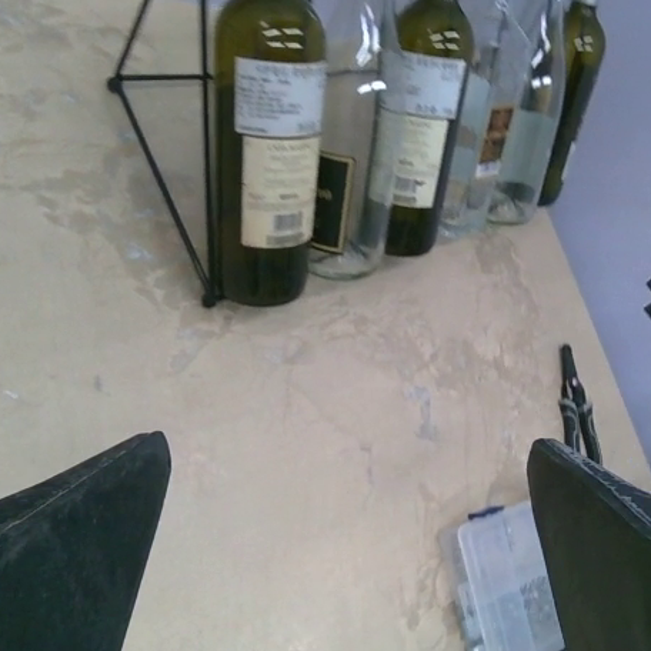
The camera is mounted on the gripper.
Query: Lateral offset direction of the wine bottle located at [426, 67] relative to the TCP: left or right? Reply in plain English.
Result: To center on the wine bottle located at [426, 67], the arm must translate right.
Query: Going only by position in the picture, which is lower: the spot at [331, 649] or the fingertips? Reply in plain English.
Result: In the picture, the spot at [331, 649] appears lower than the fingertips.
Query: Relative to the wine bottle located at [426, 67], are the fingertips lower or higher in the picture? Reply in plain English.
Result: In the picture, the fingertips appear lower than the wine bottle located at [426, 67].
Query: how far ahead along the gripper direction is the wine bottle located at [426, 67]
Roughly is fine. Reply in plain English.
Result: The gripper's remaining advance to be level with the wine bottle located at [426, 67] is 41 cm.
